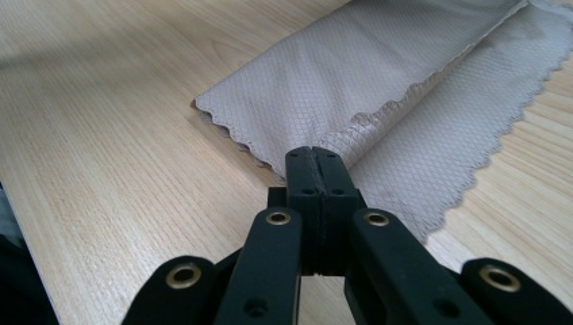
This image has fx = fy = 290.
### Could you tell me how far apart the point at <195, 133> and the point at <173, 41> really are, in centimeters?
Roughly 8.9 cm.

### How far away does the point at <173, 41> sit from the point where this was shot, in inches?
Roughly 8.0 in.

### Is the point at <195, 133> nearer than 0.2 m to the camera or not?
Yes.

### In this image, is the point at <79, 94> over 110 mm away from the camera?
Yes.

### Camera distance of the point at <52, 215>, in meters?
Roughly 0.133 m.

